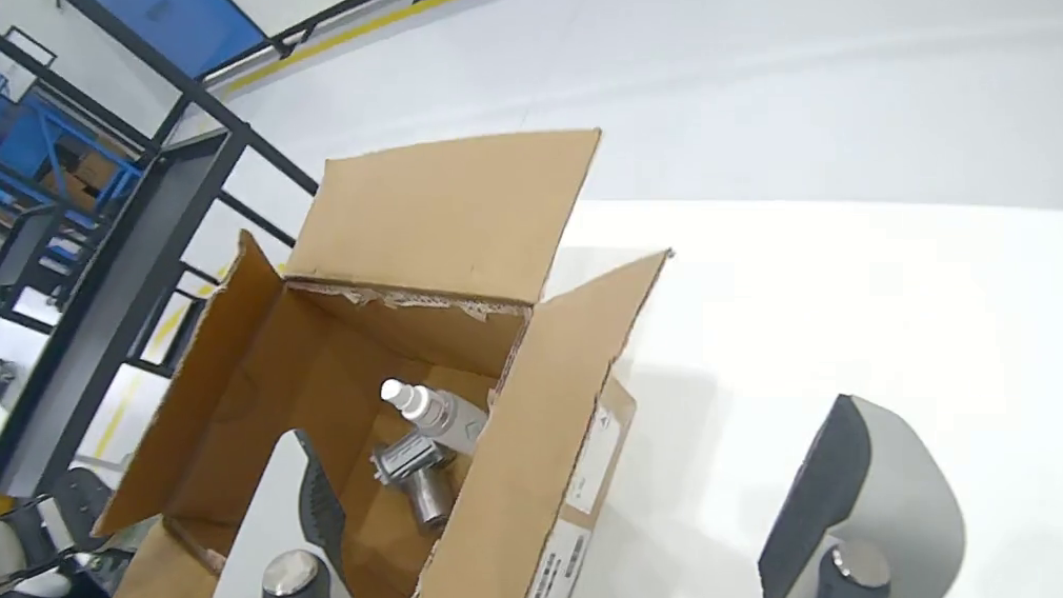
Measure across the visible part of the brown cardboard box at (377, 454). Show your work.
Real size ≈ 33.3 cm
Edge pixels: (173, 383), (589, 529)
Size in pixels = √((589 - 173)² + (529 - 383)²) = 441 px
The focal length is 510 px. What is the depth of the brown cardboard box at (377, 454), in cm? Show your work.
Depth = focal length · real size / size in pixels = 510 · 33.3 / 441 = 38.5 cm
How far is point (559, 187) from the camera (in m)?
0.312
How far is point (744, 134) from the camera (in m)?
1.281
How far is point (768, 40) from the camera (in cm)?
136.1
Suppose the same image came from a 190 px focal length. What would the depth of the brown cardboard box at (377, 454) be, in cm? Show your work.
Depth = focal length · real size / size in pixels = 190 · 33.3 / 441 = 14.3 cm
